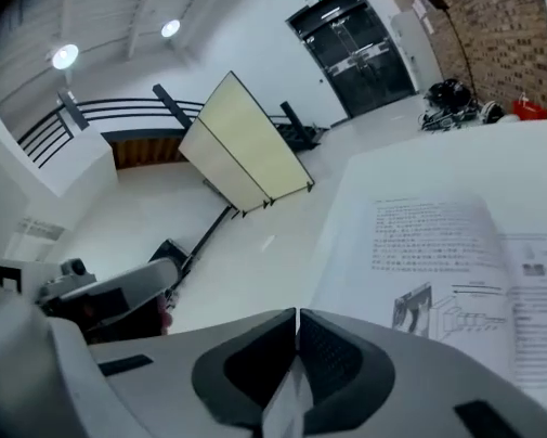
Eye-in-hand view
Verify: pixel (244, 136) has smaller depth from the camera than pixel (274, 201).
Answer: yes
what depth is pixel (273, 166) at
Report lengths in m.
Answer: Looks like 2.36 meters.
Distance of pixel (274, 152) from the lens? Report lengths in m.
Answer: Close to 2.18 meters.
